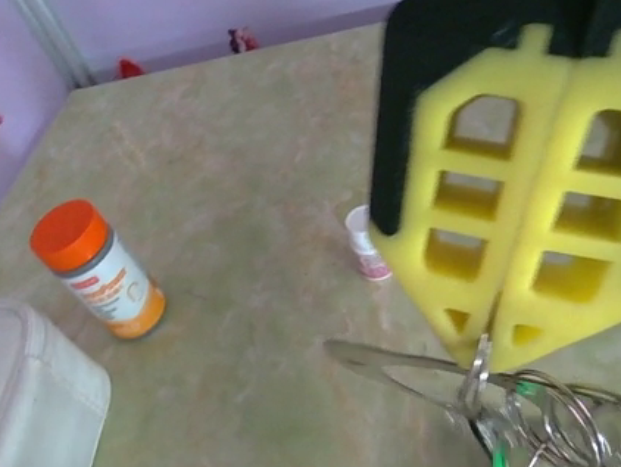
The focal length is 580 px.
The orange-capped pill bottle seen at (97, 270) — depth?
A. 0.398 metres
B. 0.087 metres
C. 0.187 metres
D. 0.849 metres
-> A
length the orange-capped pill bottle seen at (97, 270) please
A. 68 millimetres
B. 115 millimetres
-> B
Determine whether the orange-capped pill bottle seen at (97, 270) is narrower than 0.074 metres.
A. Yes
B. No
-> A
